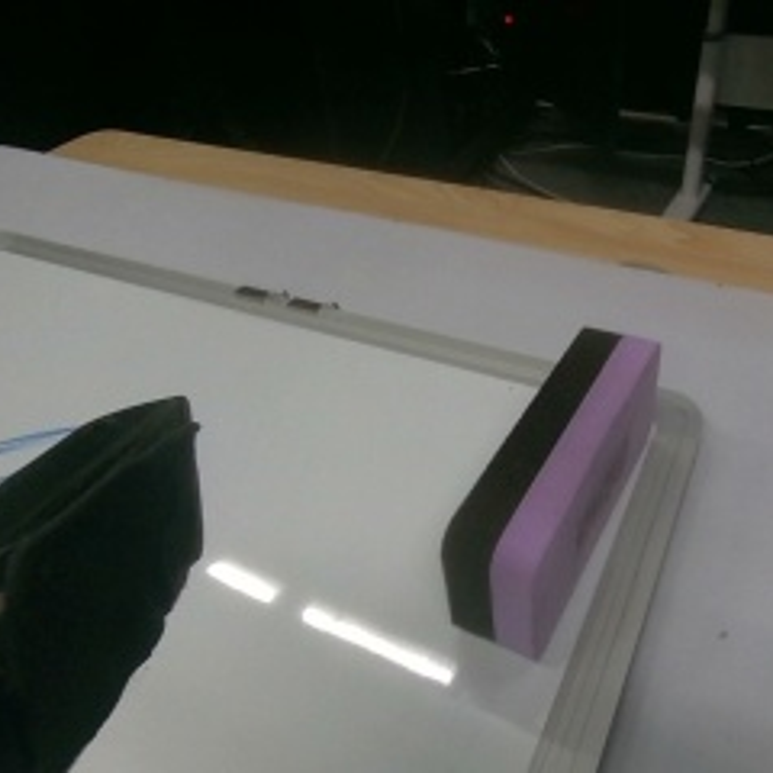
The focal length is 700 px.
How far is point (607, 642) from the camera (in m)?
0.21
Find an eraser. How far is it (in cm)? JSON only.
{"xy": [526, 523], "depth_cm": 18.8}
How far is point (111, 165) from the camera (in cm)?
59.2
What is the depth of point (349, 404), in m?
0.30
